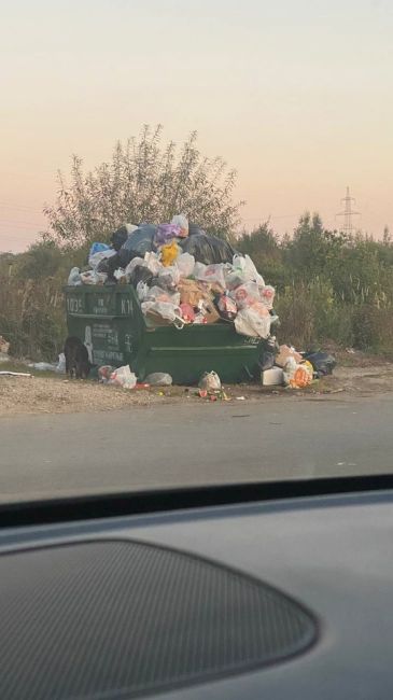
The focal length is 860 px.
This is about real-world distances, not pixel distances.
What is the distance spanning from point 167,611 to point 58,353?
535 inches

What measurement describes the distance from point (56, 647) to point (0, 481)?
455cm

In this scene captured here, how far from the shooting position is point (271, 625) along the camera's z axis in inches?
65.6

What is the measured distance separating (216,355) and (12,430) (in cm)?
426

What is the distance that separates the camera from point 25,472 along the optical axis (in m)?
6.20

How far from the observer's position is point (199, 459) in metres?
6.75

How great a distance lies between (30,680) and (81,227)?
864 inches

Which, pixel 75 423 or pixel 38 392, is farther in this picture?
pixel 38 392

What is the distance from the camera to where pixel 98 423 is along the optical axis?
886 cm

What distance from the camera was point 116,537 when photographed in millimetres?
2264

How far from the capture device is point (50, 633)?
167 cm

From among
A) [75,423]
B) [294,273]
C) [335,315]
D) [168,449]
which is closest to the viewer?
[168,449]

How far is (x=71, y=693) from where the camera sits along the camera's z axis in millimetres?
1419

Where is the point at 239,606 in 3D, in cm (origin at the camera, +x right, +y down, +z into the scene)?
(9, 53, 177)

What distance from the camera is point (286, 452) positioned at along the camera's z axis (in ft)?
23.1

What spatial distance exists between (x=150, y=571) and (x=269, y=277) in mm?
19776

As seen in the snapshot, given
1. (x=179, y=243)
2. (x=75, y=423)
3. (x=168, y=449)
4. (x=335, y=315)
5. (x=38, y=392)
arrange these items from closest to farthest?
(x=168, y=449) → (x=75, y=423) → (x=38, y=392) → (x=179, y=243) → (x=335, y=315)

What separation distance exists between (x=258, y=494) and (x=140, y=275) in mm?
9509

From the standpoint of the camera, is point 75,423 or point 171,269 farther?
point 171,269

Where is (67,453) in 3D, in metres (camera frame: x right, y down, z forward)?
(-1.06, 0.85, 7.07)

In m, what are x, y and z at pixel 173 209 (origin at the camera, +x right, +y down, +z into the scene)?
(-0.58, -3.63, 22.22)

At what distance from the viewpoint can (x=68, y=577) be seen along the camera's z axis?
6.46 feet

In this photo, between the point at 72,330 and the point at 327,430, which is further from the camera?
the point at 72,330
